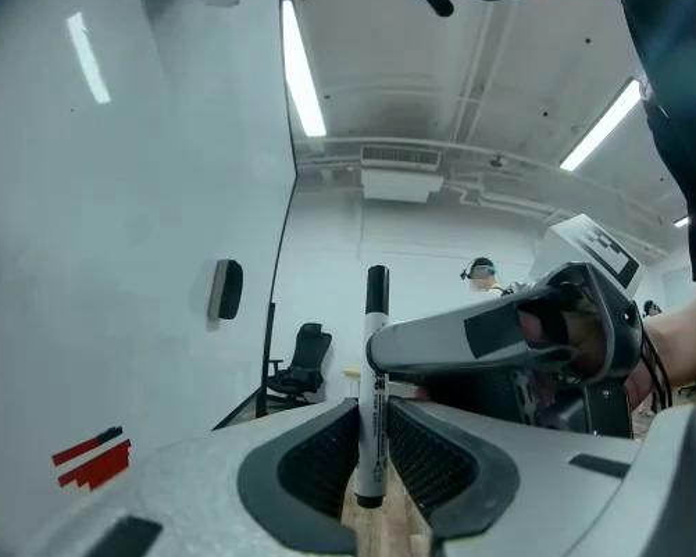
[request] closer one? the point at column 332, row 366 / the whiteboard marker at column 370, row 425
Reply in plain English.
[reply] I'd say the whiteboard marker at column 370, row 425.
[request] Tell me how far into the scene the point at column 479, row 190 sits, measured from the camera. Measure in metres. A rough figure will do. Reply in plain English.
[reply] Looks like 2.4m.
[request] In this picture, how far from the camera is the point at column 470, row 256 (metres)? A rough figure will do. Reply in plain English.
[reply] I'd say 2.6m.
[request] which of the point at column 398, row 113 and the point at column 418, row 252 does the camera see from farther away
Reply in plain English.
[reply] the point at column 418, row 252
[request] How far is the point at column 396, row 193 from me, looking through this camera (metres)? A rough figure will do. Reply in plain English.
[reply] 2.6m, roughly.
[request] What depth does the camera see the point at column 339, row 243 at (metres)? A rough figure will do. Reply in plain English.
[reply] 2.8m from the camera.
